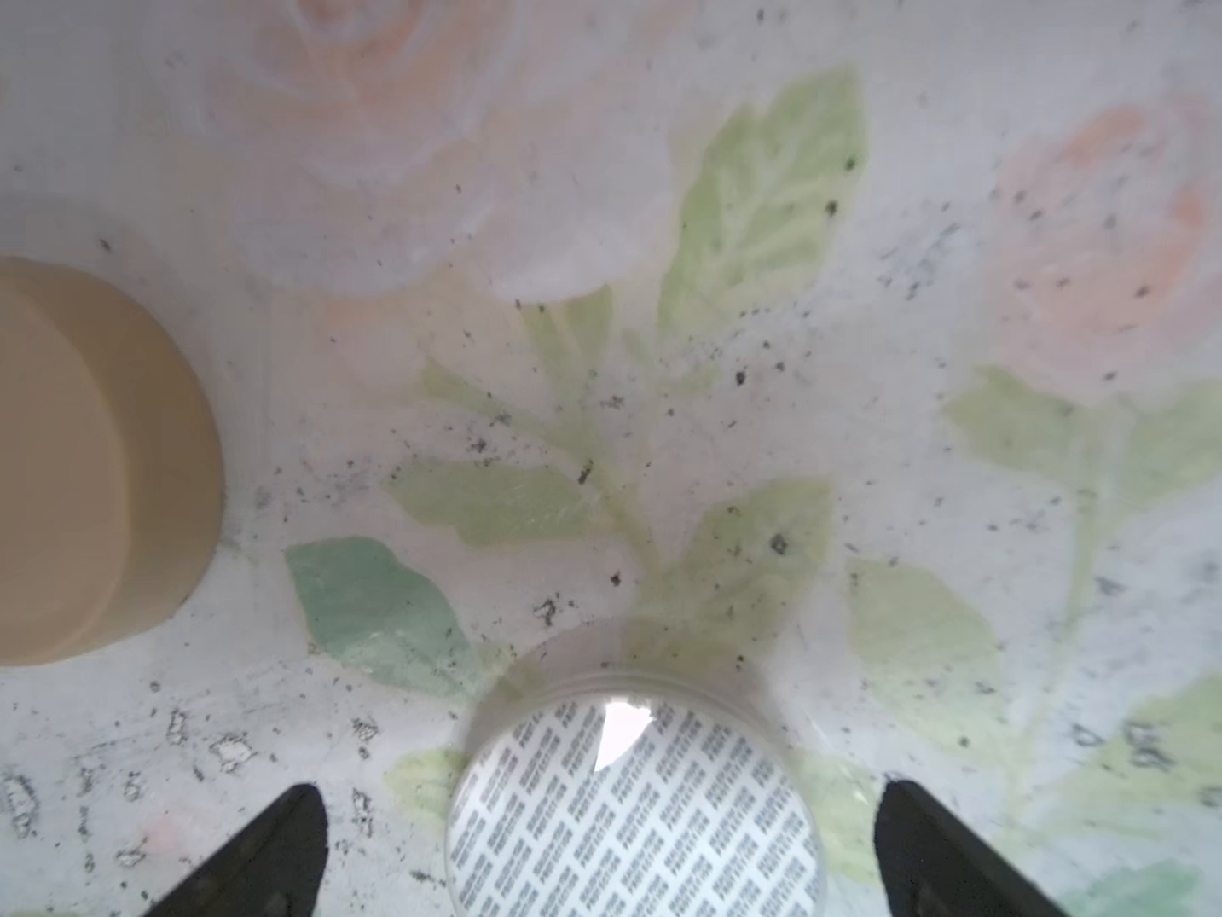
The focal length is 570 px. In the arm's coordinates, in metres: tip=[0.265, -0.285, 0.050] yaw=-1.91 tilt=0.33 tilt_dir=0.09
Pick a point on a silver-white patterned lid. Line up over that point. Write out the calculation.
Silver-white patterned lid: pixel (632, 851)
Going straight down, the gripper lands at: (627, 728)
Gap right in the picture: about 0.000 m
Gap up in the picture: about -0.028 m
Picture right, in the arm's axes = (cos(yaw), sin(yaw)) = (cos(-1.91), sin(-1.91)) = (-0.333, -0.943)
Picture up, in the arm's axes = (-sin(yaw), cos(yaw)) = (0.943, -0.333)
Move = gap right * picture right + gap up * picture up = 0.000 * (-0.333, -0.943) + (-0.028) * (0.943, -0.333) = (-0.026, 0.009) m
Goal = tip + move = (0.265, -0.285) + (-0.026, 0.009) = (0.239, -0.276) m
Length of the move = sqrt((-0.026)^2 + 0.009^2) = 0.028 m
Lined up to begin with (within 0.02 m)? 0.028 >= 0.02, so no
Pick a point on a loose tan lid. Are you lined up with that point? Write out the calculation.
Loose tan lid: pixel (11, 461)
Going straight down, the gripper lands at: (627, 728)
Gap right in the picture: about -0.129 m
Gap up in the picture: about 0.052 m
Picture right, in the arm's axes = (cos(yaw), sin(yaw)) = (cos(-1.91), sin(-1.91)) = (-0.333, -0.943)
Picture up, in the arm's axes = (-sin(yaw), cos(yaw)) = (0.943, -0.333)
Move = gap right * picture right + gap up * picture up = -0.129 * (-0.333, -0.943) + 0.052 * (0.943, -0.333) = (0.092, 0.104) m
Goal = tip + move = (0.265, -0.285) + (0.092, 0.104) = (0.357, -0.181) m
Length of the move = sqrt(0.092^2 + 0.104^2) = 0.139 m
Lined up (within 0.02 m)? 0.139 >= 0.02, so no
